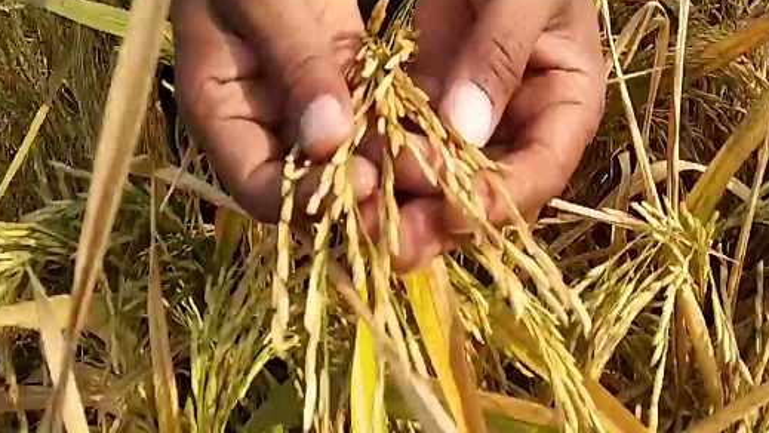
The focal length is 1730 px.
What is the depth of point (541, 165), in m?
0.96
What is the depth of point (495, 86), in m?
0.94
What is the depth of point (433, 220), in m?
0.88
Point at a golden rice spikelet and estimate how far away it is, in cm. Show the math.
Location: (377, 251)
Edges: (368, 25), (566, 417)
Size in the image = √((566 − 368)² + (417 − 25)²) = 439 px
Actual size ≈ 20.0 cm
Distance from the camera = focal length × actual size ÷ size in the image = 1730 × 20.0 ÷ 439 = 78.8 cm
